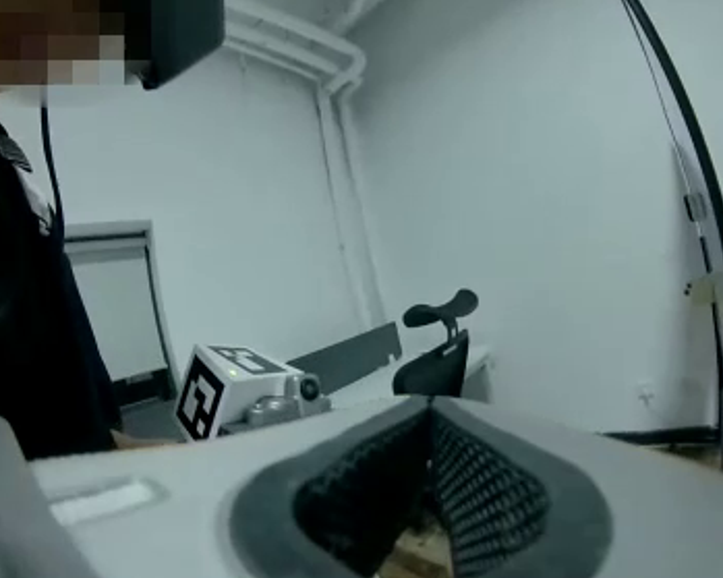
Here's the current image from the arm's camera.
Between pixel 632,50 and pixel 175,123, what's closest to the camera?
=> pixel 632,50
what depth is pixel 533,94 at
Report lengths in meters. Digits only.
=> 1.09
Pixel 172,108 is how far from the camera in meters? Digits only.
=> 1.32
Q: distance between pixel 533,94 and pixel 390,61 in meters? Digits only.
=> 0.93
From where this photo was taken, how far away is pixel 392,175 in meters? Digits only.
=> 1.70
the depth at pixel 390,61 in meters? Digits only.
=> 1.58
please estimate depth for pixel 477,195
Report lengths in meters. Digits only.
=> 1.38
